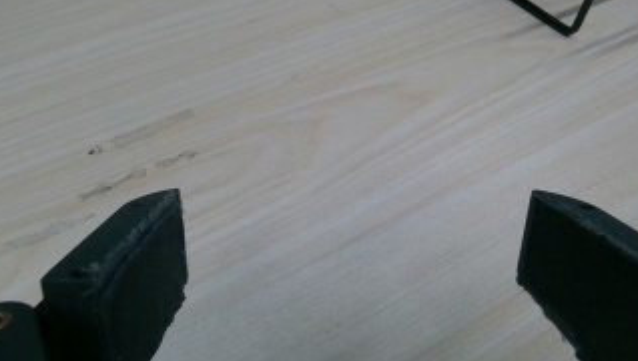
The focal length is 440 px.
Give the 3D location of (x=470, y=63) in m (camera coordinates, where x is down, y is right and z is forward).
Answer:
(-0.062, 0.080, 0.231)

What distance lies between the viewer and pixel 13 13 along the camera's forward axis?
0.281 m

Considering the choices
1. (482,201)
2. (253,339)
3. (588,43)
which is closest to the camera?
(253,339)

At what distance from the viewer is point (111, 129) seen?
21.4cm

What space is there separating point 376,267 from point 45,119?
0.183 meters

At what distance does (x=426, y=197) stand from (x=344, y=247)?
0.042m

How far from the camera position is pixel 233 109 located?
8.60 inches

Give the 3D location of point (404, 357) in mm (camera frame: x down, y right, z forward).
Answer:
(60, 29, 145)

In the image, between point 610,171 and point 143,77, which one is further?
point 143,77

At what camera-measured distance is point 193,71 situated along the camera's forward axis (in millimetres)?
237

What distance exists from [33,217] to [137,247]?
14.3cm

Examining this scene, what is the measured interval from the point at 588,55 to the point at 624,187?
3.41 inches

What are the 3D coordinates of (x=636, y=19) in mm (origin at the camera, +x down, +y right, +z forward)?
(-91, 180, 247)

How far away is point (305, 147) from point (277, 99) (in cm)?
3.6

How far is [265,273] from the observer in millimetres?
166

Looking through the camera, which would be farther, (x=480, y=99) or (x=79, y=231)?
(x=480, y=99)

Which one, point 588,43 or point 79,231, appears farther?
point 588,43

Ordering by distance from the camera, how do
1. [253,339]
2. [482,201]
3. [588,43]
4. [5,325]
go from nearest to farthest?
[5,325], [253,339], [482,201], [588,43]

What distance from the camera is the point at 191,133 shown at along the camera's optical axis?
0.691 feet

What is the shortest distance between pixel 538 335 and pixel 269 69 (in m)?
0.176

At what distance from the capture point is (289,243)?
173 mm

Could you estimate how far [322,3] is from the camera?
0.270m

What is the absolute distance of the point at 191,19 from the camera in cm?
26.7
